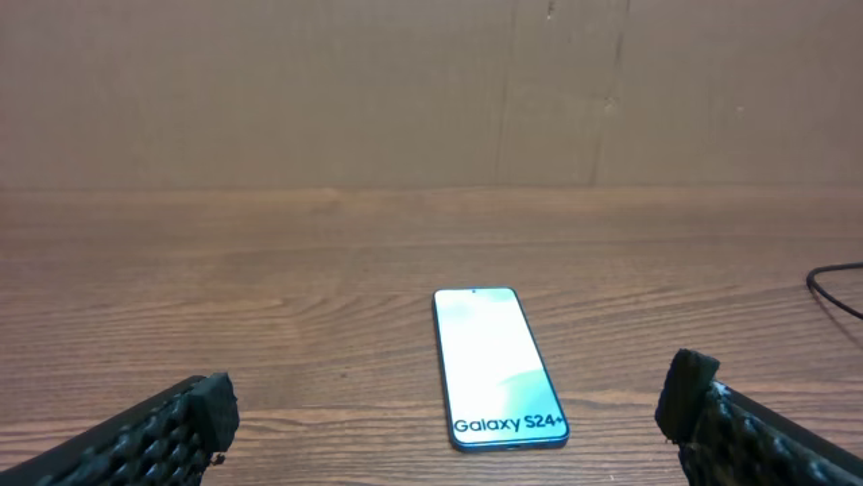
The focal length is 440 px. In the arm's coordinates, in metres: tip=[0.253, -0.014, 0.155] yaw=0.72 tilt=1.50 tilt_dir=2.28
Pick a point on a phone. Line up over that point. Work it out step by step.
Phone: at (504, 411)
Going straight down, the gripper lands: below the picture
Gap right in the picture: about 0.057 m
Gap up in the picture: about 0.130 m
Picture right, in the arm's axes = (cos(yaw), sin(yaw)) = (cos(0.72), sin(0.72)) = (0.752, 0.659)
Picture up, in the arm's axes = (-sin(yaw), cos(yaw)) = (-0.659, 0.752)
Move = gap right * picture right + gap up * picture up = 0.057 * (0.752, 0.659) + 0.130 * (-0.659, 0.752) = (-0.043, 0.135) m
New position = tip + move = (0.253, -0.014) + (-0.043, 0.135) = (0.210, 0.121) m
Distance to move = sqrt((-0.043)^2 + 0.135^2) = 0.142 m
Lined up before moving (within 0.02 m)? 0.142 >= 0.02, so no
